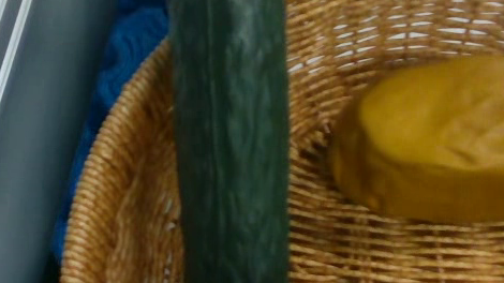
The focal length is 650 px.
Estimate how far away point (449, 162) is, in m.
0.23
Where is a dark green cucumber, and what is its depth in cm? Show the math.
Location: (232, 175)
Endpoints: (179, 178), (287, 175)
Size in pixels = sqrt((287 - 179)**2 + (178 - 175)**2) = 108 px
Real size ~ 3.6 cm
Distance from the camera = focal length * real size / size in pixels = 650 * 3.6 / 108 = 21.7 cm
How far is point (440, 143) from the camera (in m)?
0.23
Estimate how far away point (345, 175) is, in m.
0.26
